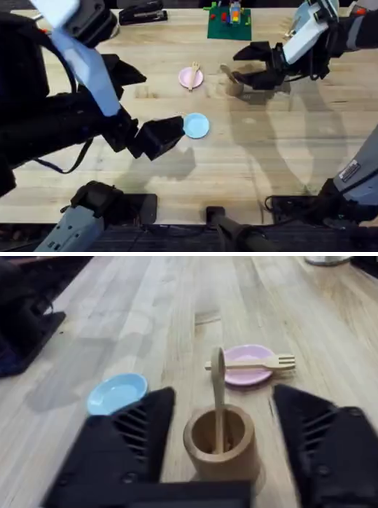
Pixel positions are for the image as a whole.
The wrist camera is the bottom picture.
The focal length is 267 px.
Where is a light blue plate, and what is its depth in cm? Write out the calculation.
Pixel: (118, 393)
Edges: (86, 407), (145, 378)
Apparent size = √((145 − 86)² + (407 − 378)²) = 66 px
True size ≈ 8.0 cm
Distance from the camera = focal length × true size / apparent size = 267 × 8.0 / 66 = 32.4 cm
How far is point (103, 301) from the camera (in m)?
0.61
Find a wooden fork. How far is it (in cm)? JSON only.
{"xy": [254, 365], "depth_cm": 32.9}
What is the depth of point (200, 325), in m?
0.46
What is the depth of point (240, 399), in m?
0.31
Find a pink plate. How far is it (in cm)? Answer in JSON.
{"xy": [244, 377], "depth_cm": 33.0}
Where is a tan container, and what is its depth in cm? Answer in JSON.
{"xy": [222, 468], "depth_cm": 20.0}
